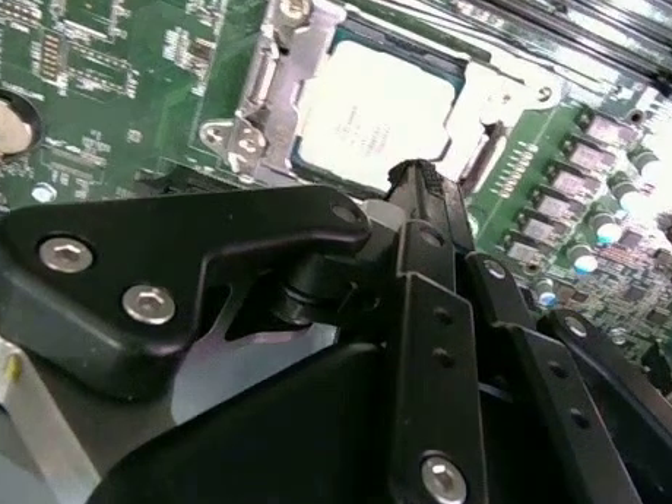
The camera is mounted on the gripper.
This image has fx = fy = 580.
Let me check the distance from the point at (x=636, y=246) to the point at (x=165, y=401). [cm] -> 18.9 cm
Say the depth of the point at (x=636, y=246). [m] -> 0.209 m
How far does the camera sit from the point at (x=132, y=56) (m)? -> 0.187 m
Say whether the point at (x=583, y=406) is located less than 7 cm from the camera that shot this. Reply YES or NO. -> NO
